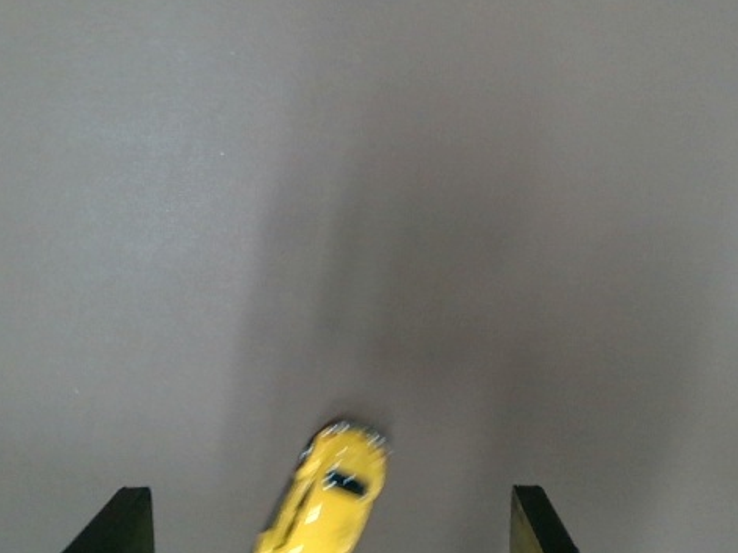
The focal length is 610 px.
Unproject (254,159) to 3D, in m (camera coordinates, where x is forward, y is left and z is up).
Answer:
(0.326, 0.062, 0.063)

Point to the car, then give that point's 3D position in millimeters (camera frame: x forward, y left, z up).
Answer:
[320,513], at (323, 26, -125)

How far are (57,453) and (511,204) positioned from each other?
0.948ft

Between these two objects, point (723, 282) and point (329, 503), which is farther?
point (723, 282)

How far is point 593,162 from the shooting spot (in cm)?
35.6

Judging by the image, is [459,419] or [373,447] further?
[459,419]

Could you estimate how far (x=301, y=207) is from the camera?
33.3cm

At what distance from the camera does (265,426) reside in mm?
348

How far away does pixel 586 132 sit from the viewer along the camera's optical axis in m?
0.353

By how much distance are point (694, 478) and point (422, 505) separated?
0.184 metres

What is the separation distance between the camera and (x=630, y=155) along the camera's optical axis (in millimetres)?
360

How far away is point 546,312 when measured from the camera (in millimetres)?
364

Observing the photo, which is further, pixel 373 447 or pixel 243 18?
pixel 373 447

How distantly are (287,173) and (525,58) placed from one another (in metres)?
0.150

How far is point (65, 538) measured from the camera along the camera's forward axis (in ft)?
1.107

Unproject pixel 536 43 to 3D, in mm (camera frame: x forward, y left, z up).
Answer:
(342, -95, 133)

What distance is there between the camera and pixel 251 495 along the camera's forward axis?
353 millimetres

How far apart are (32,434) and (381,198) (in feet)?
0.752
